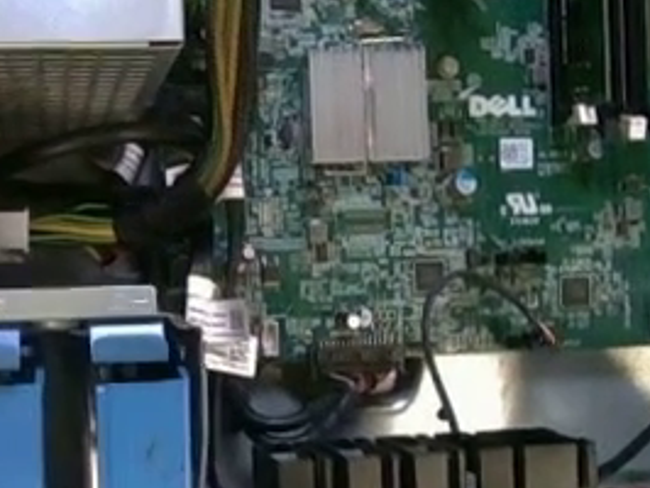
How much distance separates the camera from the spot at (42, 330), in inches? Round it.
approx. 8 inches
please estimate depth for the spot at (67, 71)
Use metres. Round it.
approx. 0.22 metres
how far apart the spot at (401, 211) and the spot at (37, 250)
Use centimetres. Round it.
approx. 15 centimetres
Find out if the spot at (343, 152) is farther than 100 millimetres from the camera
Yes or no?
yes
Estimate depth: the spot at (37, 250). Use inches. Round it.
approx. 11 inches
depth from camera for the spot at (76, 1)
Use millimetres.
approx. 197 millimetres
